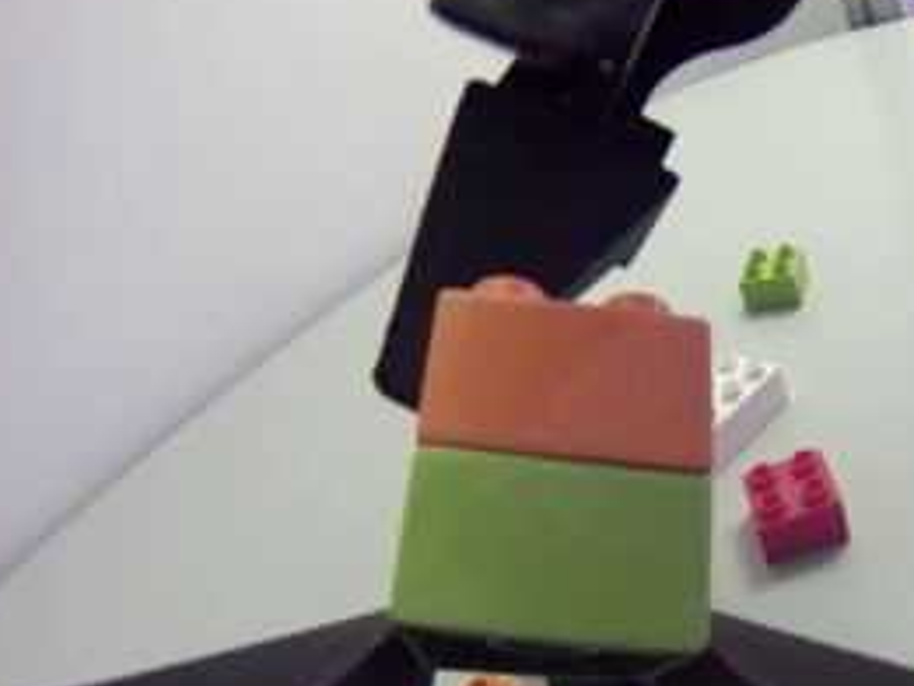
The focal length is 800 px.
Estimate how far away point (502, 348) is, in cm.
9.0
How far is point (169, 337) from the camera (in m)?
0.636
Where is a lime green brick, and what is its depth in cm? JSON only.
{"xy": [555, 547], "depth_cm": 8.3}
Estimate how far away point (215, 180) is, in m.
0.635
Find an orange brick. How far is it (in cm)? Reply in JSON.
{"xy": [565, 376], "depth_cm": 8.9}
